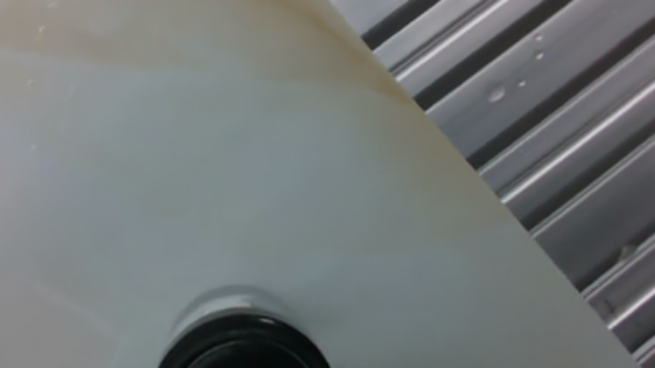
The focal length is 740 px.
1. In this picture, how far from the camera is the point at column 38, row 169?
346 millimetres.
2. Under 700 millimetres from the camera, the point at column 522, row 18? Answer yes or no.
Yes.
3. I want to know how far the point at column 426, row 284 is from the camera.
370 millimetres.
